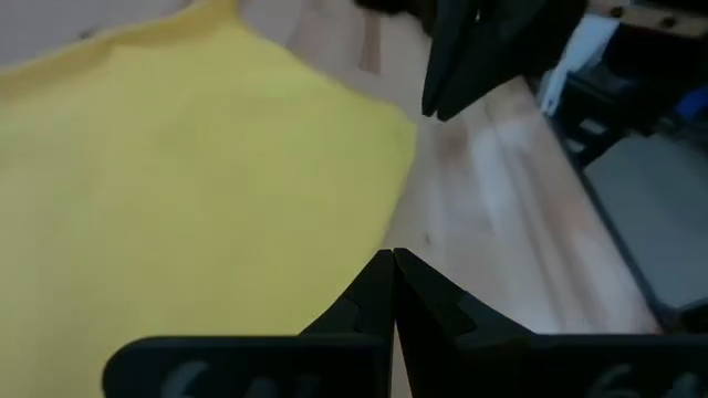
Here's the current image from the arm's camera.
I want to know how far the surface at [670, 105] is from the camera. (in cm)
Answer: 57.5 cm
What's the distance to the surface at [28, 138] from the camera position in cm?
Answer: 15.4 cm
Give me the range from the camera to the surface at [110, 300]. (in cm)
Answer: 12.7 cm
